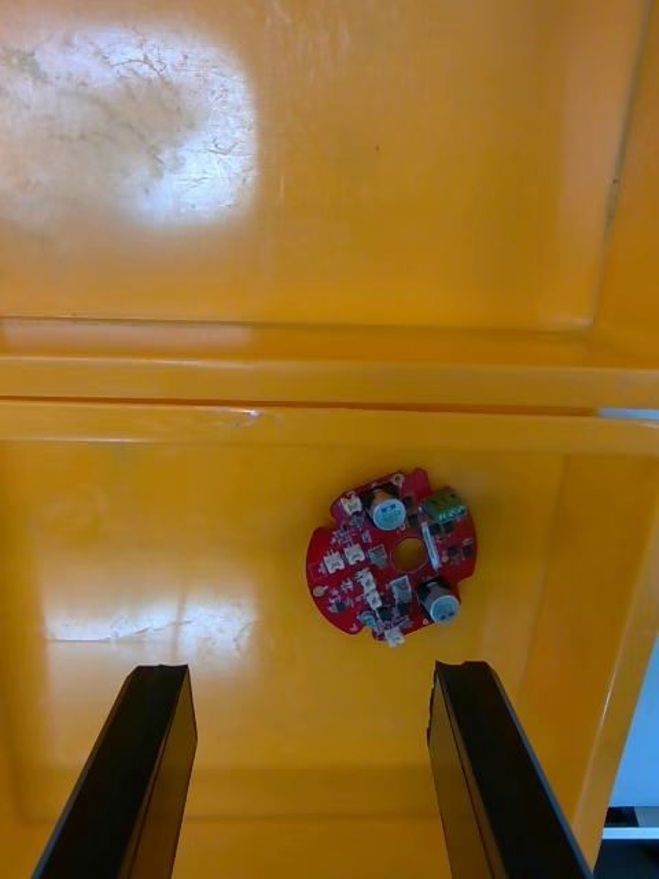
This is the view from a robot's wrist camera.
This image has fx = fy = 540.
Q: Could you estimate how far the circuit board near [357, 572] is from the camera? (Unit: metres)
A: ~0.271 m
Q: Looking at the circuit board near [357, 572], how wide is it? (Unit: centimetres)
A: ~9.1 cm
